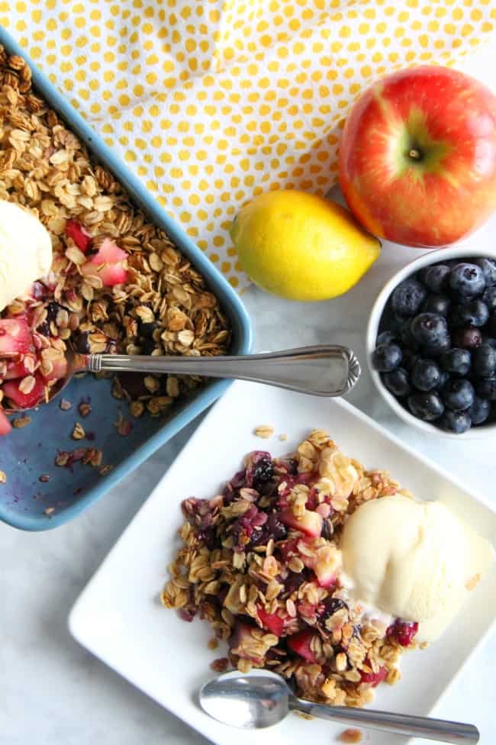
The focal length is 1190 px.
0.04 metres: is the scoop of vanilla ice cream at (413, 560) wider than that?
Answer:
Yes.
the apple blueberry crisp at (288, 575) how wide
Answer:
Something like 0.130 metres.
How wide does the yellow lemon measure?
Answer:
0.053 metres wide.
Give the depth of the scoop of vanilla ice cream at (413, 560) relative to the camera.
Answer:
0.608 metres from the camera.
